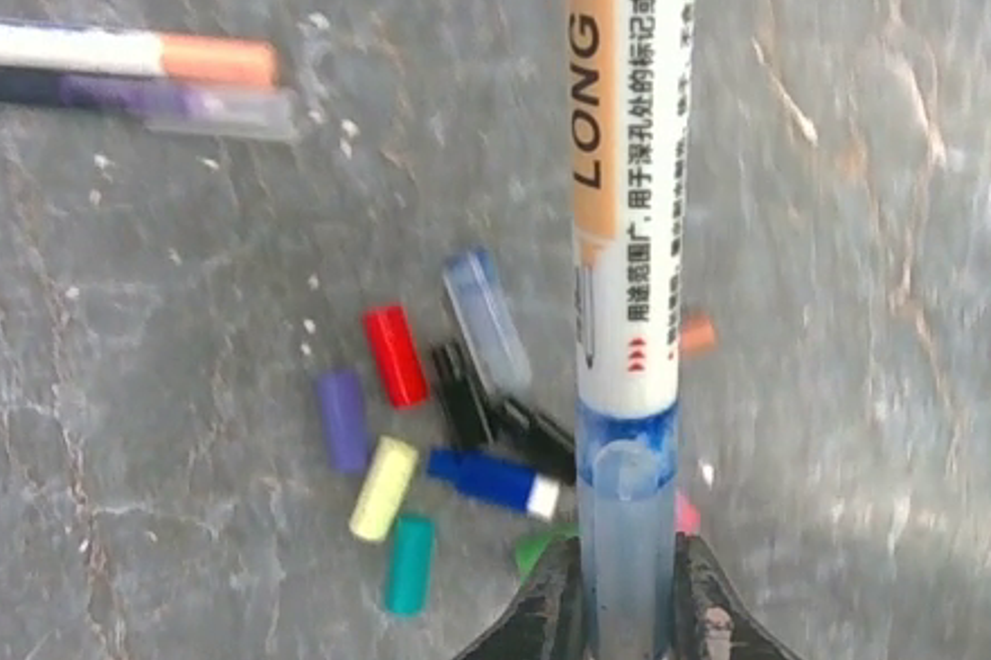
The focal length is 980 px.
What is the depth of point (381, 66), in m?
0.288
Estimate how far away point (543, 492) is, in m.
0.300
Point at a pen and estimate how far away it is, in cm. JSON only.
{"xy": [181, 106], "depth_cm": 28.0}
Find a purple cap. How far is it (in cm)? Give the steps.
Location: (338, 388)
Edges: (335, 370), (354, 472)
Size in the image = sqrt((354 - 335)**2 + (472 - 370)**2) = 104 px
True size ~ 3.2 cm
Distance from the camera = focal length * true size / size in the image = 980 * 3.2 / 104 = 30.2 cm
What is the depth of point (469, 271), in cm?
29.0
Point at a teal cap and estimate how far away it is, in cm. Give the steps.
Location: (406, 580)
Edges: (401, 616), (418, 514)
Size in the image = sqrt((418 - 401)**2 + (616 - 514)**2) = 103 px
True size ~ 3.3 cm
Distance from the camera = focal length * true size / size in the image = 980 * 3.3 / 103 = 31.4 cm
